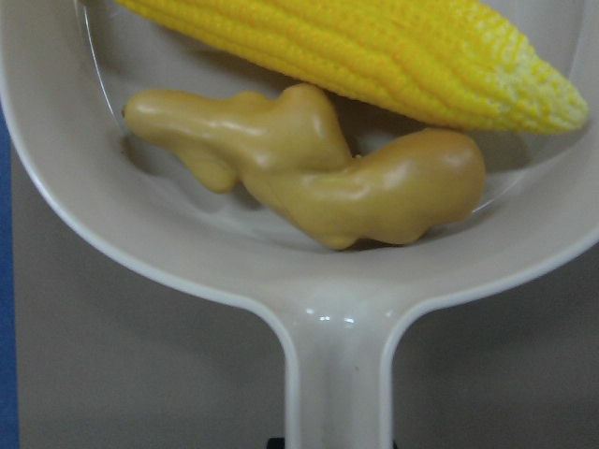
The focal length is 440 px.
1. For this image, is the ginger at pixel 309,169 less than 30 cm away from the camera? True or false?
True.
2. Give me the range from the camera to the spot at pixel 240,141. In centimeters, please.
Approximately 14.7 cm.
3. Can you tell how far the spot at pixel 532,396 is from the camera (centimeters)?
Close to 19.1 cm.
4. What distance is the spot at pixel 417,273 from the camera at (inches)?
I'd estimate 5.6 in.
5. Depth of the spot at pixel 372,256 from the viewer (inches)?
6.2 in from the camera.
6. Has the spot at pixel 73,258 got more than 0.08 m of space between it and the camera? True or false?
True.
